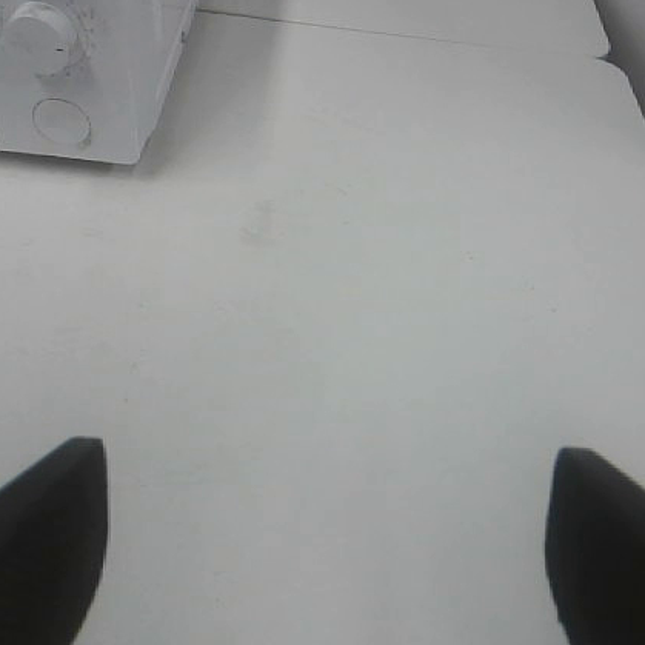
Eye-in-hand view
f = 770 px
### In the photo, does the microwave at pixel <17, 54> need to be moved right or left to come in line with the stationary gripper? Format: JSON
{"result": "right"}

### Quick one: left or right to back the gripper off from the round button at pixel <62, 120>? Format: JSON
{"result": "right"}

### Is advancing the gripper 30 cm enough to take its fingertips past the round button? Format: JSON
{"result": false}

